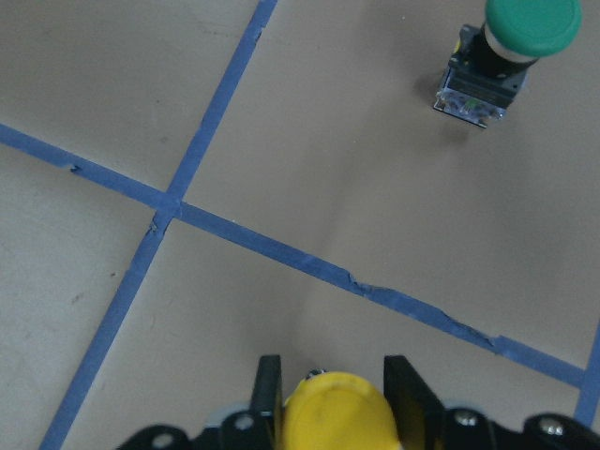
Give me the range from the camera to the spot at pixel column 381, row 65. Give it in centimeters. approximately 24.9 cm
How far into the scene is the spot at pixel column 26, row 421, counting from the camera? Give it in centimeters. approximately 21.8 cm
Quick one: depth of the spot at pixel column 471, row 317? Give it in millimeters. approximately 224 mm
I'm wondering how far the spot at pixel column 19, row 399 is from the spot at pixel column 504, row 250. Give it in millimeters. approximately 262 mm
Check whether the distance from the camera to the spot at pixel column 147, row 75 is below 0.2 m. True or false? false
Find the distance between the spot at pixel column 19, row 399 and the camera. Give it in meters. approximately 0.220 m
